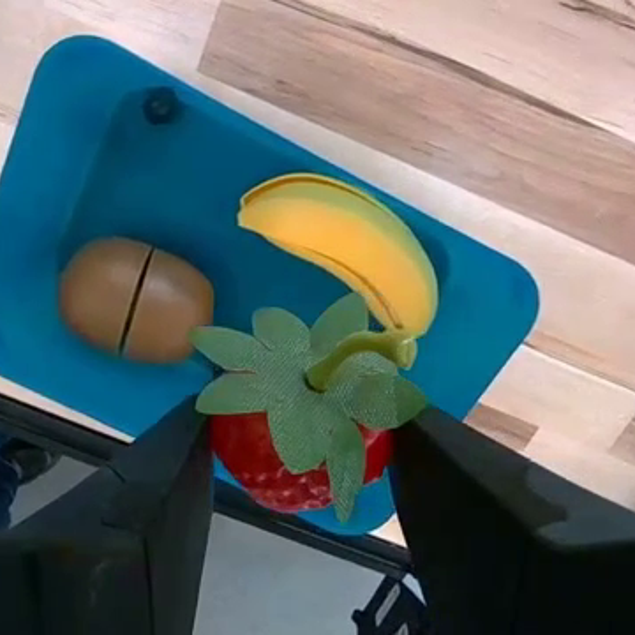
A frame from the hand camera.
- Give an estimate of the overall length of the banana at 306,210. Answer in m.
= 0.086
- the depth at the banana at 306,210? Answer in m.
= 0.222
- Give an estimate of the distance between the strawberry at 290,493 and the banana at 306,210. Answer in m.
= 0.147
